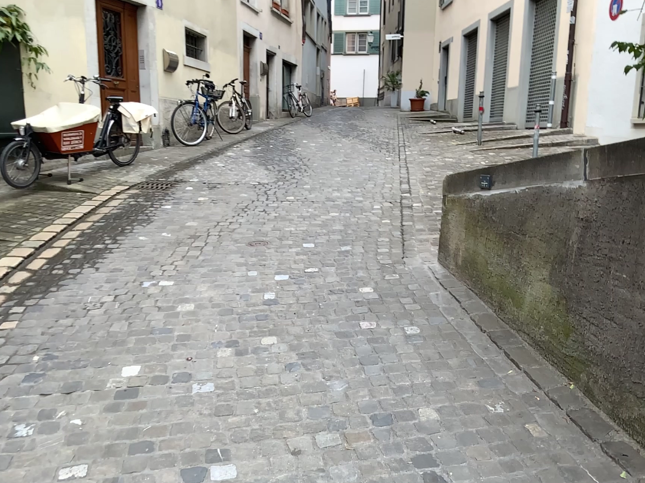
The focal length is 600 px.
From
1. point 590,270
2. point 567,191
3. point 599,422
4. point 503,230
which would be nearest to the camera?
point 599,422

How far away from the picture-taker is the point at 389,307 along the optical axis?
358 cm

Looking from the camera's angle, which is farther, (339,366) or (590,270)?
(339,366)

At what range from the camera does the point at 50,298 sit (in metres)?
3.77

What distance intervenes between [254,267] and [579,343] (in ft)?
7.54

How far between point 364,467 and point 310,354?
35.2 inches

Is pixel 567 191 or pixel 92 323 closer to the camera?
pixel 567 191

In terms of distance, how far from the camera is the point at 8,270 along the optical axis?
165 inches

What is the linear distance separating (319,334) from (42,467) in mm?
1488

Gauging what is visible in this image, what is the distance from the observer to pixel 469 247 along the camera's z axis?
3783 mm

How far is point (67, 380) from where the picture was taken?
281cm

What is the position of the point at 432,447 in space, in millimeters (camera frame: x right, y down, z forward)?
(424, 798, 2320)

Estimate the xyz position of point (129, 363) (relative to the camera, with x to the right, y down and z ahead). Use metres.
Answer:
(-0.95, 0.60, 2.97)

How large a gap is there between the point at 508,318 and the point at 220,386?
159 cm

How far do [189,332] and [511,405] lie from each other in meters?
1.71

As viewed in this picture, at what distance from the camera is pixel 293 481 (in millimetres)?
2135

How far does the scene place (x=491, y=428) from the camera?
8.00ft

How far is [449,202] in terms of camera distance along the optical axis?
402 cm

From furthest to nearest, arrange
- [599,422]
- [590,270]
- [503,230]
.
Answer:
[503,230]
[590,270]
[599,422]

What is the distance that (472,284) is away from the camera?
12.3 feet

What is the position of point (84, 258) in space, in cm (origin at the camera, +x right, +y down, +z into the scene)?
(-178, 13, 448)

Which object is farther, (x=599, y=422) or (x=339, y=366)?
(x=339, y=366)

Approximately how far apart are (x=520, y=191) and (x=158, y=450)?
86.0 inches
